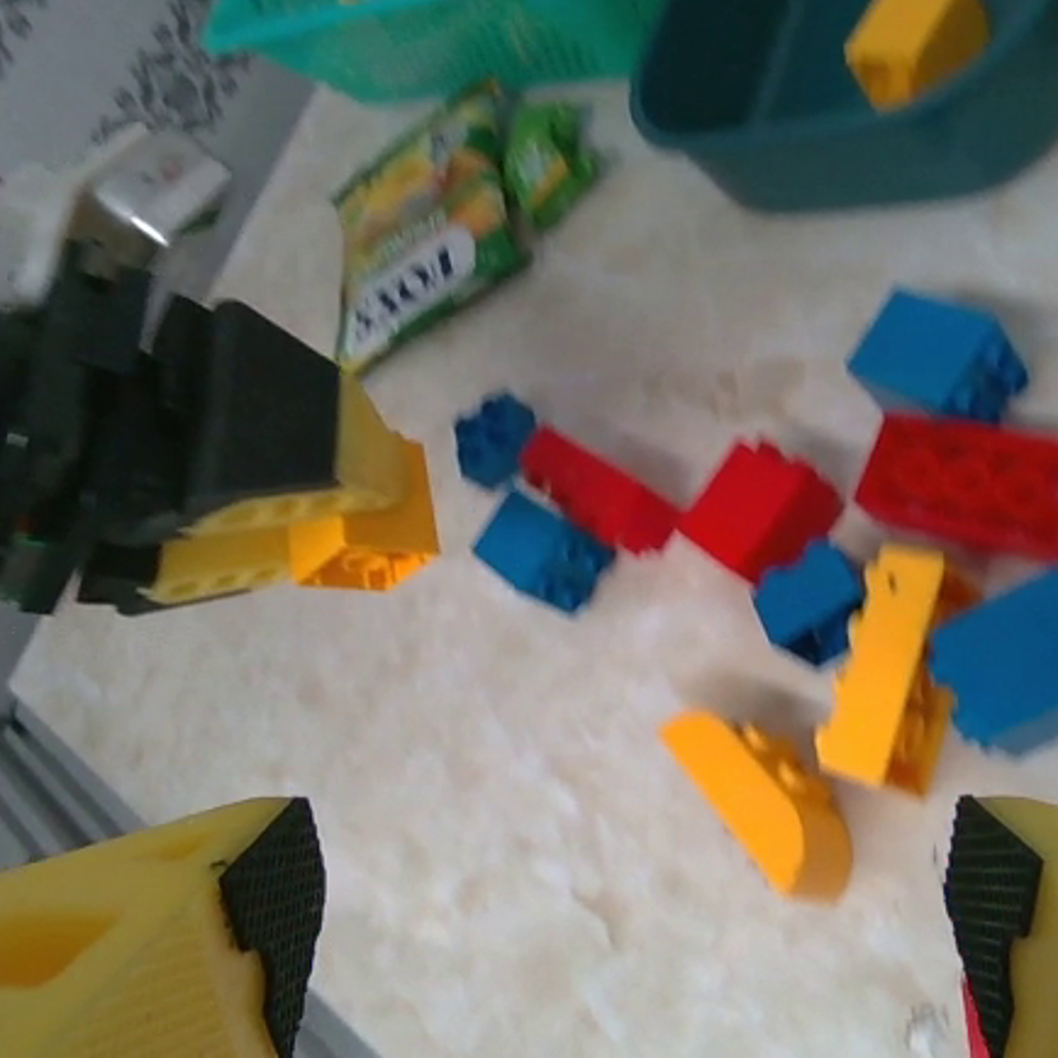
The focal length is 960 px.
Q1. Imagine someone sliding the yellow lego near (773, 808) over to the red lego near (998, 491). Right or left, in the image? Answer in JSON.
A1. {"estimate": "right"}

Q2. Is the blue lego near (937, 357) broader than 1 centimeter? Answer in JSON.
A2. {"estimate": true}

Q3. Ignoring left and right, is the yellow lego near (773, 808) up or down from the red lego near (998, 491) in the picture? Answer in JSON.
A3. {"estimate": "down"}

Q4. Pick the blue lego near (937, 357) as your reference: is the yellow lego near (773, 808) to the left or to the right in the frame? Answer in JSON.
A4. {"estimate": "left"}

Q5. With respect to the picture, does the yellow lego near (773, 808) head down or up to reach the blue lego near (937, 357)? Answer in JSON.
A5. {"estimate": "up"}

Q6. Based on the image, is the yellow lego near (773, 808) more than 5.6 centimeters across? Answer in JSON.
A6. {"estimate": false}

